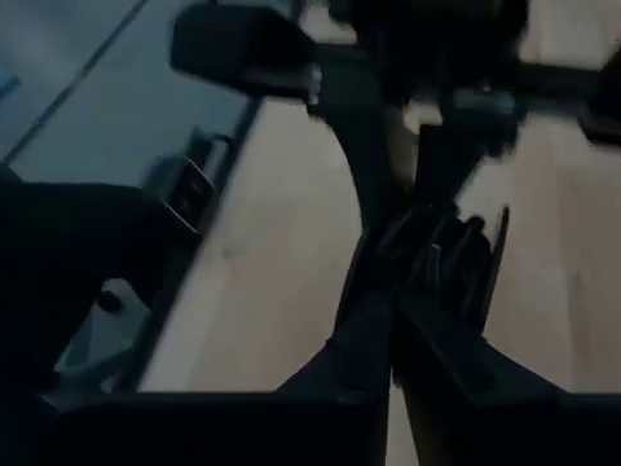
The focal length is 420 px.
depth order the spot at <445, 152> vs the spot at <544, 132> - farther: The spot at <544, 132>
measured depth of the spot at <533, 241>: 24.0 cm
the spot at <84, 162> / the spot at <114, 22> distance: 119.9 cm
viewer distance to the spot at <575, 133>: 27.3 cm
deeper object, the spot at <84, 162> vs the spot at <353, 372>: The spot at <84, 162>
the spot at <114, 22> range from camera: 252.8 cm
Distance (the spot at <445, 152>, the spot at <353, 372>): 8.7 cm
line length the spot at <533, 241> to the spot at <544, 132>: 9.3 cm
